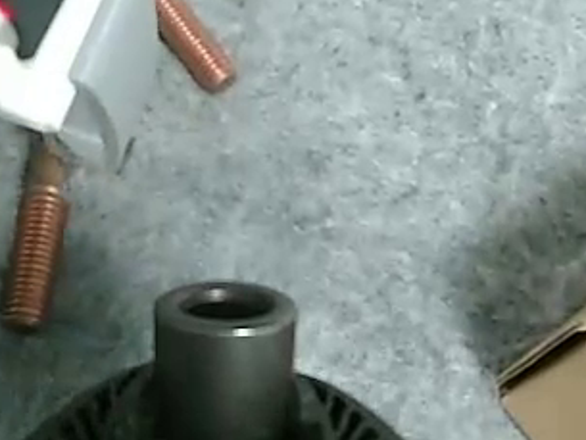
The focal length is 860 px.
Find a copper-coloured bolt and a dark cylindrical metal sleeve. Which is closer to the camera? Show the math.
Copper-coloured bolt: at (41, 208), depth ≈ 17.9 cm
Dark cylindrical metal sleeve: at (223, 335), depth ≈ 10.8 cm
Compare the depths: 10.8 < 17.9
Closer to the camera: dark cylindrical metal sleeve
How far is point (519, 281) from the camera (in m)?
0.210
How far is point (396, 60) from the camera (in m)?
0.234
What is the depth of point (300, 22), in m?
0.230
